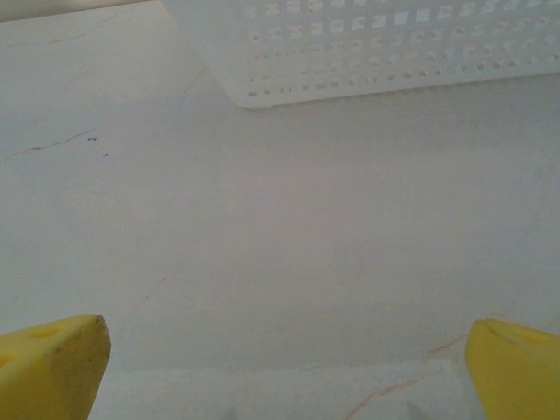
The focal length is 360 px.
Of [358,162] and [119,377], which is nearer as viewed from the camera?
[119,377]

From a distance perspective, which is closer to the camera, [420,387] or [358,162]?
[420,387]

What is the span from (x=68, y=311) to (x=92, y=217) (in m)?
0.057

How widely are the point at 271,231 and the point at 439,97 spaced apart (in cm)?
14.1

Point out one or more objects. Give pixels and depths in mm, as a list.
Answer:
- basket (375,51): 194 mm

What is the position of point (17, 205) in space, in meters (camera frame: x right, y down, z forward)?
(-0.164, -0.003, 0.223)

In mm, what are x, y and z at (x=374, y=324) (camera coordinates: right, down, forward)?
(40, 48, 151)

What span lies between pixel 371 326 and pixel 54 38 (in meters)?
0.405

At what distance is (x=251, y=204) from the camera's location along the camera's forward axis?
0.198 meters

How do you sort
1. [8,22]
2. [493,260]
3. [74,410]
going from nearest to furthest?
[74,410], [493,260], [8,22]

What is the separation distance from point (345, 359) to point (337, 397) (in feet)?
0.047

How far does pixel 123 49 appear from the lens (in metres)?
0.328

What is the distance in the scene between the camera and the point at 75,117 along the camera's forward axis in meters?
0.272

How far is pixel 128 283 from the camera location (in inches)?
7.03

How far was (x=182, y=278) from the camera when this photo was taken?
176mm

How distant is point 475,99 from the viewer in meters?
0.224

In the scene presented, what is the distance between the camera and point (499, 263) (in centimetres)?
15.9

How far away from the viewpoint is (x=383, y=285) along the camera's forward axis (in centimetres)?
16.0
